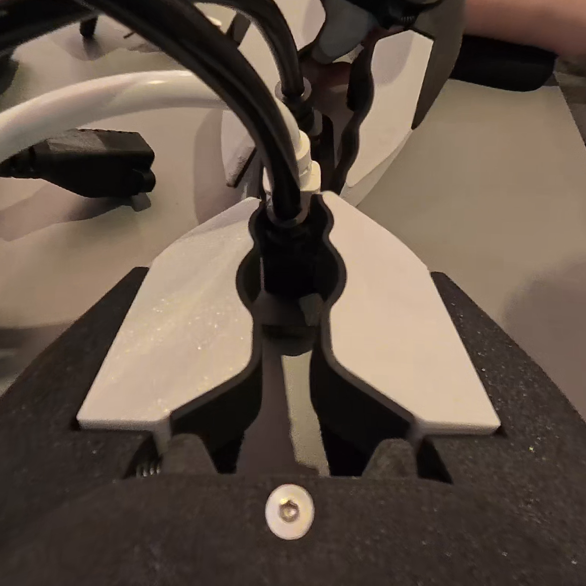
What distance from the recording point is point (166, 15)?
0.183 feet

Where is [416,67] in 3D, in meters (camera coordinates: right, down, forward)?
(0.055, -0.101, 0.165)

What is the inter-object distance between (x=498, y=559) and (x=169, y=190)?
19.7 cm

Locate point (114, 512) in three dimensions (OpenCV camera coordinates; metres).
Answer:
(-0.022, 0.025, 0.054)

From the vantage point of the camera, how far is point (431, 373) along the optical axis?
0.244 feet

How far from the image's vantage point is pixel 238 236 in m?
0.104

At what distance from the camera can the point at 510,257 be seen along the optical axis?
246 millimetres

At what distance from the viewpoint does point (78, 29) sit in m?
0.225

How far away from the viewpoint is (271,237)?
0.128 metres

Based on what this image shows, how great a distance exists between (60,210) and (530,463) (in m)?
0.202

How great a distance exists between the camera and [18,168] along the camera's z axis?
15.1cm

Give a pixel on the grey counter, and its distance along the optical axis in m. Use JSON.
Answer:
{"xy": [465, 215], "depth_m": 0.249}

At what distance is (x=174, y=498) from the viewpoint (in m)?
0.055

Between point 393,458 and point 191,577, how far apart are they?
29 mm

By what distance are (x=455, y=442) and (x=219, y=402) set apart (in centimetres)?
3.7

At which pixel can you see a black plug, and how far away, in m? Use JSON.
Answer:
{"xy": [284, 262], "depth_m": 0.142}
